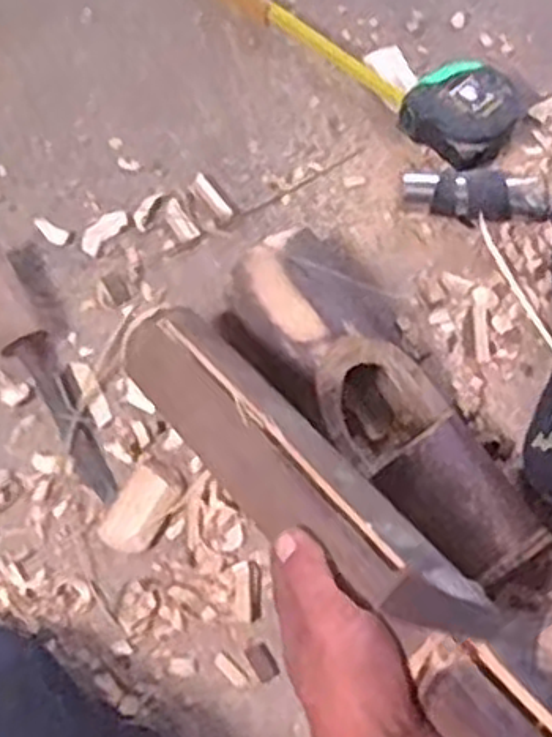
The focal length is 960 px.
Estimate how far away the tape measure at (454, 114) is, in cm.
75.4
